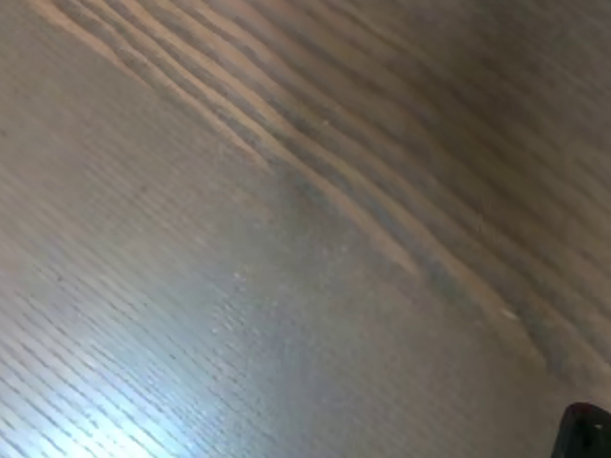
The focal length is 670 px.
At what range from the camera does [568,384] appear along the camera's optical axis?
28.8 centimetres

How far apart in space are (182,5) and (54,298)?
5.47 inches

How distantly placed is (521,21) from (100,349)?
0.742ft

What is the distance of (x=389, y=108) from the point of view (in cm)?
28.9

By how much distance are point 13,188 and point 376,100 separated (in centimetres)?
16.1

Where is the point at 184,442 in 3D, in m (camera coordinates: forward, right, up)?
(0.278, -0.051, -0.089)

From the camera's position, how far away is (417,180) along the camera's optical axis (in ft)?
0.946

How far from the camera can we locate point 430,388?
0.935 feet

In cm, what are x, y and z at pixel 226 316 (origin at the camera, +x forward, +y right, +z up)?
(28.1, -3.4, -3.7)

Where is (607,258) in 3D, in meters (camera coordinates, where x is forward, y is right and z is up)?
(0.292, 0.122, -0.012)

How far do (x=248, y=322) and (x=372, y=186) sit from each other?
0.077m

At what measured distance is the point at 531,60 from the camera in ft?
0.963

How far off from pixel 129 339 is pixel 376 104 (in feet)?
0.475

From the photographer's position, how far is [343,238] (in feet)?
0.937

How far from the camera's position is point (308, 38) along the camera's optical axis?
288 millimetres

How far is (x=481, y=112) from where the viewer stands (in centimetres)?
29.1

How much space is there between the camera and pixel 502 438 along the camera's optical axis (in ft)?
0.938

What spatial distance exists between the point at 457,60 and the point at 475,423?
5.93 inches
